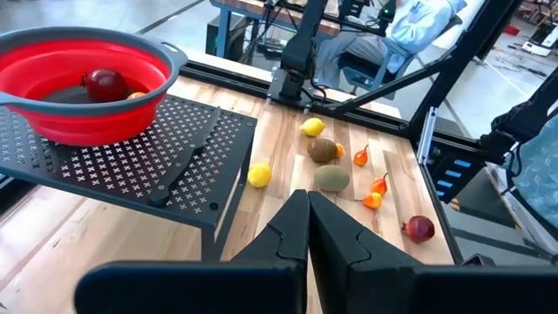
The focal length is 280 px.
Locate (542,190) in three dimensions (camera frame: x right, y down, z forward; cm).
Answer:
(190.4, 22.7, 203.2)

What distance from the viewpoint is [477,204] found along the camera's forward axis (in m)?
2.14

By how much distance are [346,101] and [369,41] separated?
1.80 meters

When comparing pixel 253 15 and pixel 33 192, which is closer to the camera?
pixel 33 192

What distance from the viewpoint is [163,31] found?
3.00 m

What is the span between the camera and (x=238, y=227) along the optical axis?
0.46 m

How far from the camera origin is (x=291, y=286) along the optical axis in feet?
0.12

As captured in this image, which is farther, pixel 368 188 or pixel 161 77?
pixel 368 188

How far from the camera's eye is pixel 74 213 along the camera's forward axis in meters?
0.41

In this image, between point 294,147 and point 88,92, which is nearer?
point 88,92

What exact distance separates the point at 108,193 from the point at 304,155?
420 millimetres

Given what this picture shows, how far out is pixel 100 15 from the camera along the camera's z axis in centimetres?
304.2

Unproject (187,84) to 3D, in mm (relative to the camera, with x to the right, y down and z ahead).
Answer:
(-250, -202, 758)

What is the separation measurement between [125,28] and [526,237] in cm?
398.8

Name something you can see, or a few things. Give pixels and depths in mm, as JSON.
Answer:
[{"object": "black-handled knife", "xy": [181, 166], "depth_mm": 333}]

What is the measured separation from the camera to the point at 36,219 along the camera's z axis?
0.39m

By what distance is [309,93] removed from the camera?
80.7 cm

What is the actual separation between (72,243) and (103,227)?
1.57 inches
